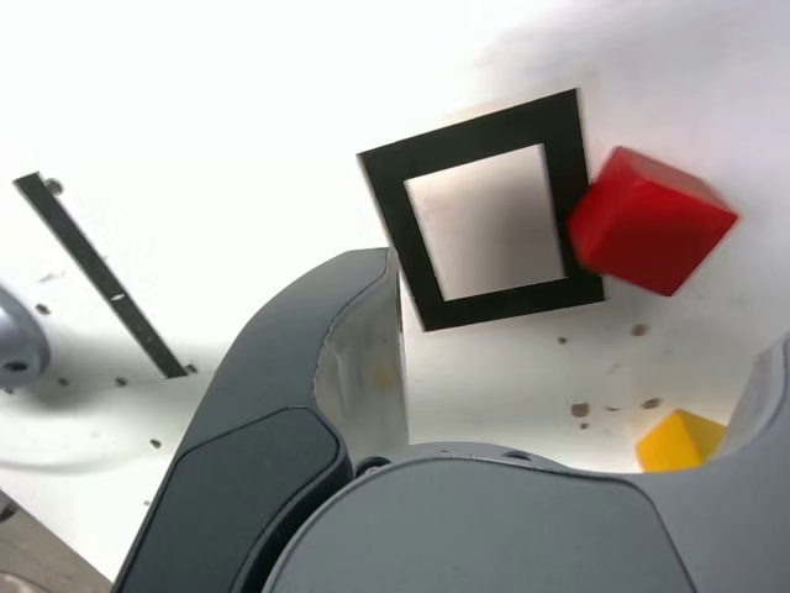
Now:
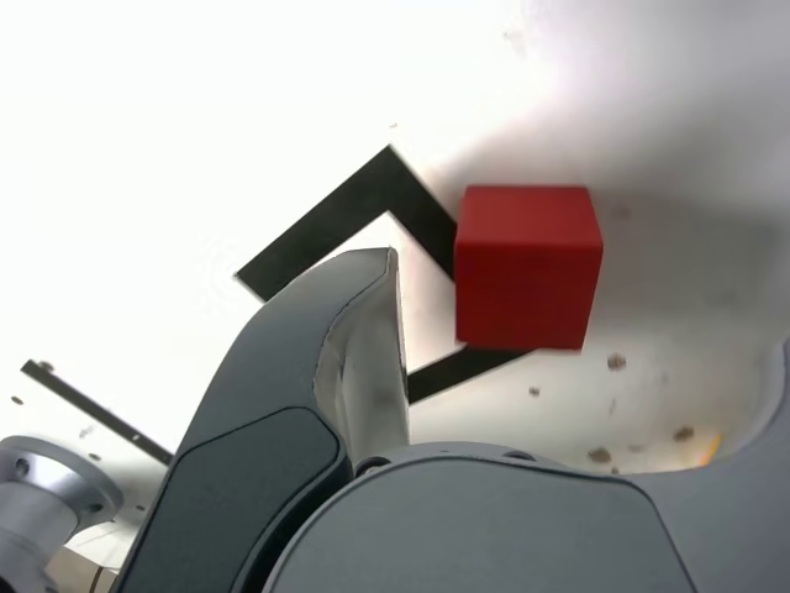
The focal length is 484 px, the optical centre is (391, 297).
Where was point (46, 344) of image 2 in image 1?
[74, 161]
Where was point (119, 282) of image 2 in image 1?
[221, 121]
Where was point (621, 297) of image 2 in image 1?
hidden
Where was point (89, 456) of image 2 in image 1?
[36, 307]
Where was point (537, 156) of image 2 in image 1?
[679, 142]
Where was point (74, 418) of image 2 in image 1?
[50, 258]
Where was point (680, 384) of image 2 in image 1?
[673, 360]
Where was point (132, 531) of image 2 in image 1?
[31, 410]
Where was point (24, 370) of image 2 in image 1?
[17, 182]
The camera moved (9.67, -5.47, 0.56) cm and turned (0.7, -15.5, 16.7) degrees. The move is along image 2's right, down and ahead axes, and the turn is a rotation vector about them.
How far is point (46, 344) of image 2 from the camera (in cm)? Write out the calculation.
Same point in image 1: (74, 161)
Lens distortion: small
Without the rotation = (74, 161) rotated by (-0.7, 15.5, -16.7) degrees = (215, 251)
Disparity in x = 215 − 46 = 169 px
Pixels from centre = 215 − 391 = -176 px
Depth = (focal length × move right − pixels from centre × move ahead) / disparity = (484 × 9.67 − (-176) × 0.56) / 169 = (4680.28 − (-98.56)) / 169 = 4778.84 / 169 = 28.3 cm
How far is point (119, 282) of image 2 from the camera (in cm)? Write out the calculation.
Same point in image 1: (221, 121)
Lens distortion: small
Without the rotation = (221, 121) rotated by (-0.7, 15.5, -16.7) degrees = (318, 173)
Disparity in x = 318 − 119 = 199 px
Pixels from centre = 318 − 391 = -73 px
Depth = (focal length × move right − pixels from centre × move ahead) / disparity = (484 × 9.67 − (-73) × 0.56) / 199 = (4680.28 − (-40.88)) / 199 = 4721.16 / 199 = 23.7 cm
